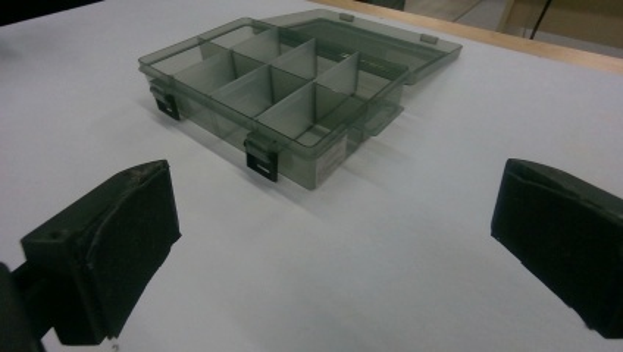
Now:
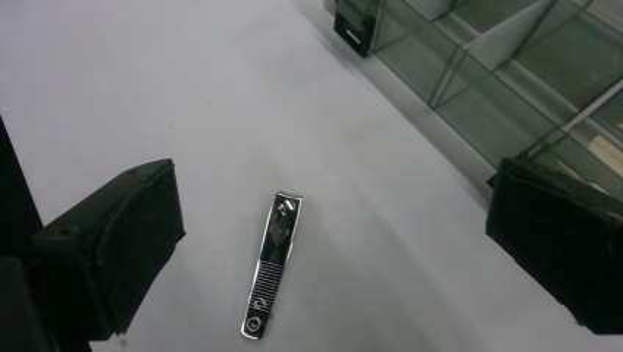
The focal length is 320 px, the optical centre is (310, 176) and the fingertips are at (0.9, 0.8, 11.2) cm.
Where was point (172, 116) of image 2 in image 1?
[41, 176]
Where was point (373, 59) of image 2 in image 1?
[186, 121]
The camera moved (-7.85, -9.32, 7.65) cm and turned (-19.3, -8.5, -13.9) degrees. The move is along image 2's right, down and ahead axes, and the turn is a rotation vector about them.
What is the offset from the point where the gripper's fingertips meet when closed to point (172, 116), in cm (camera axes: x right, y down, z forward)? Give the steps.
Same point in image 1: (41, 176)
Lens distortion: small
Without the rotation = (41, 176) rotated by (19.3, 8.5, 13.9) degrees = (114, 11)
Shift in y = 11 - 116 = -105 px
Pixels from centre = 11 - 176 = -165 px
Depth = (focal length * move down - pixels from centre * move ahead) / shift = (320 * (-9.32) - (-165) * 7.65) / (-105) = (-2982.4 - (-1262.25)) / (-105) = -1720.15 / (-105) = 16.4 cm
Right of the camera = (x - centre x) * depth / focal length = (172 - 310) * 16.4 / 320 = -7.1 cm
Down from the camera = (y - centre y) * depth / focal length = (116 - 176) * 16.4 / 320 = -3.1 cm
From the fingertips = (right, down, depth) - fingertips = (-7.1, -3.1, 16.4) - (0.9, 0.8, 11.2) = (-8.0, -3.9, 5.2) cm
Between the fingers? no
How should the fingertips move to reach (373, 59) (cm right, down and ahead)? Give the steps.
Same point in image 1: (186, 121)
Lens distortion: small
Without the rotation = (186, 121) rotated by (19.3, 8.5, 13.9) degrees = (257, -22)
Shift in x = 257 - 373 = -116 px
Pixels from centre = 257 - 310 = -53 px
Depth = (focal length * move right - pixels from centre * move ahead) / shift = (320 * (-7.85) - (-53) * 7.65) / (-116) = (-2512 - (-405.45)) / (-116) = -2106.55 / (-116) = 18.2 cm
Right of the camera = (x - centre x) * depth / focal length = (373 - 310) * 18.2 / 320 = 3.6 cm
Down from the camera = (y - centre y) * depth / focal length = (59 - 176) * 18.2 / 320 = -6.7 cm
From the fingertips = (right, down, depth) - fingertips = (3.6, -6.7, 18.2) - (0.9, 0.8, 11.2) = (2.7, -7.5, 7.0) cm
Between the fingers? no
